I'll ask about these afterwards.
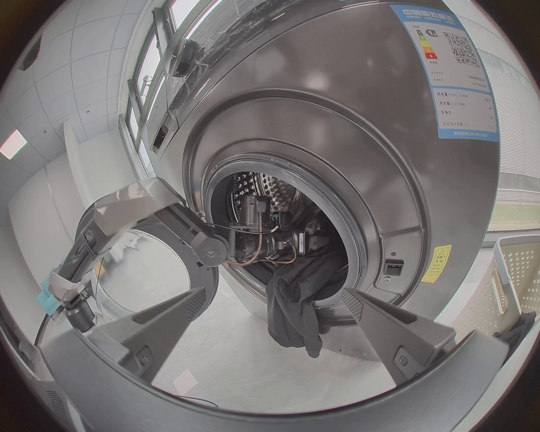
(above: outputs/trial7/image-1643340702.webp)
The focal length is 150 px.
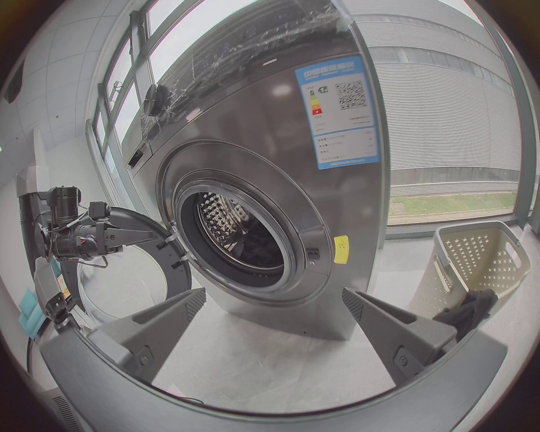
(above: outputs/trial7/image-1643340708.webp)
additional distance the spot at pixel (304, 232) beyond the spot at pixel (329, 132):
8.8cm.
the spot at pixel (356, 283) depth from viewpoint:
22.4cm.
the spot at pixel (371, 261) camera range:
19.1cm.
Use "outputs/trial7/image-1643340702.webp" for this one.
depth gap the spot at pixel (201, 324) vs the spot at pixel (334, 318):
35.7cm.
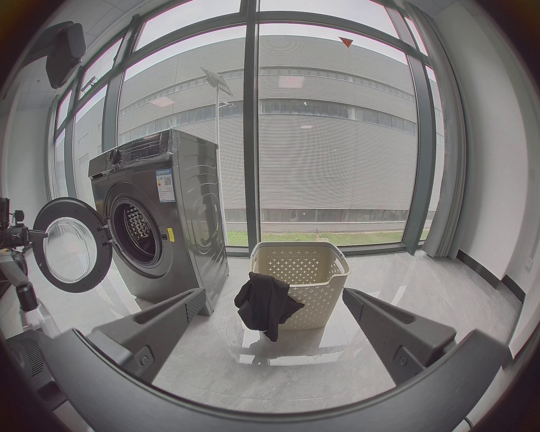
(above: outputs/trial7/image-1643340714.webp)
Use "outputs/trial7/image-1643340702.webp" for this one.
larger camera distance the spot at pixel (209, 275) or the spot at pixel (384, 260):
The spot at pixel (209, 275).
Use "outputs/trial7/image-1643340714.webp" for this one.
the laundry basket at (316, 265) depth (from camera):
71.5cm.
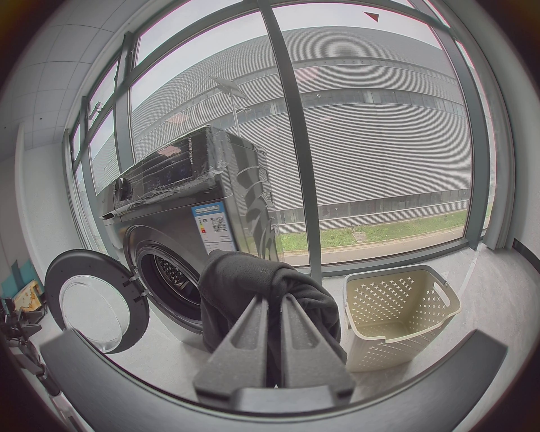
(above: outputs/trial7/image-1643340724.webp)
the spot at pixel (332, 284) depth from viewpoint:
85.8cm.
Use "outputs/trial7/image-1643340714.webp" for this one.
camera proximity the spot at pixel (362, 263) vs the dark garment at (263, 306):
The dark garment at (263, 306).
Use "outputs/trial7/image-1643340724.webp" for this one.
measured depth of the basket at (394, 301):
45.4cm.
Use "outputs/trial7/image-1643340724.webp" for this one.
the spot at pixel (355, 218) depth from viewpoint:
81.9cm.
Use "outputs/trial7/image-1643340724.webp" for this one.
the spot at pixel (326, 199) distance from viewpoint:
81.1cm.
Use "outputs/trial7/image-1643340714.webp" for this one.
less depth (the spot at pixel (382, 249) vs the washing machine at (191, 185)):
The washing machine at (191, 185).
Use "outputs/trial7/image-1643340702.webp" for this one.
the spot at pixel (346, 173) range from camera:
12.2cm.
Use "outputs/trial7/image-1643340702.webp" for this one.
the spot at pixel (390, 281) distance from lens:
14.2cm.
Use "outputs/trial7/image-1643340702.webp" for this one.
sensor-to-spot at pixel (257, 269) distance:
38.1cm.
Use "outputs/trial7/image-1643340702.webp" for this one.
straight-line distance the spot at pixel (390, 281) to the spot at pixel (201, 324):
84.6cm.
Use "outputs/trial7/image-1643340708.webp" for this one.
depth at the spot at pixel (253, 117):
14.9cm.
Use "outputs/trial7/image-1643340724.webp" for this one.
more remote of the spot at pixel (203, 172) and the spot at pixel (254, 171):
The spot at pixel (254, 171).
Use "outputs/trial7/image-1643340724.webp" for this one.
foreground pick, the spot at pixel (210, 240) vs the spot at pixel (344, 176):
The spot at pixel (210, 240).
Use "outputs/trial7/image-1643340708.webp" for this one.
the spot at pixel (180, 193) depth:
28.4cm.
